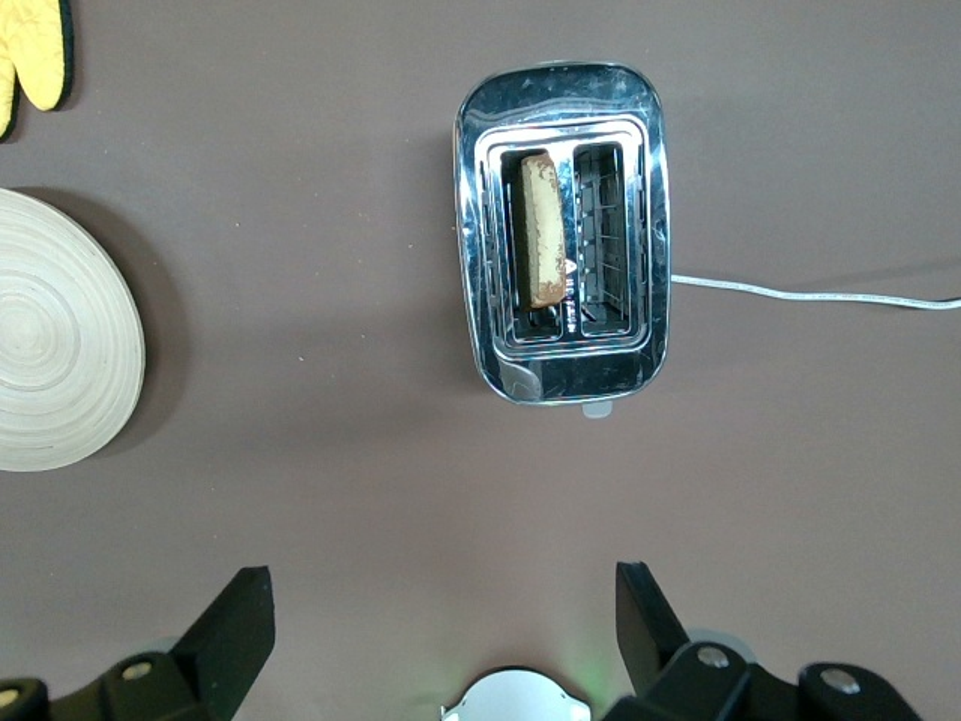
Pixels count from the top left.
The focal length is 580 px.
Q1. Should the end effector go left or right so it's aligned with the toaster at (523, 370)?
A1. Right.

Q2. Along the gripper's forward direction, how far do the fingertips have left to the toast at (541, 230)?
A2. 23.9 cm.

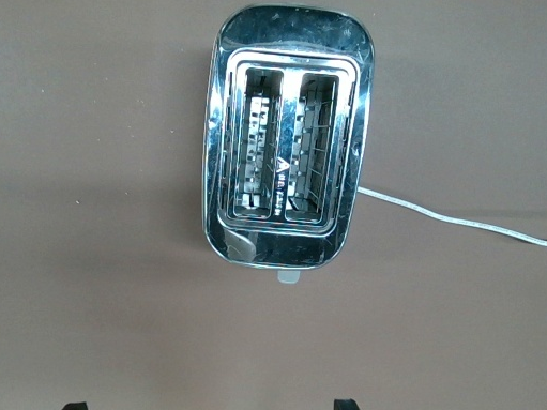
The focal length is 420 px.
Q3. Should the end effector go left or right so it's aligned with the toaster at (287, 138)?
A3. Right.

Q4. Along the gripper's forward direction, how far do the fingertips have left to the toaster at (287, 138)?
A4. 24.9 cm.

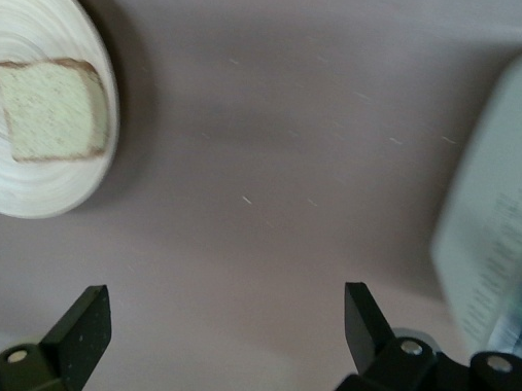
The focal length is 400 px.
Q5. Should the end effector go left or right so it's aligned with the darker crust at (78, 64)?
A5. Left.

Q6. Along the gripper's forward direction, how far do the fingertips have left to the blurred cream toaster at (518, 226)?
A6. 8.2 cm.

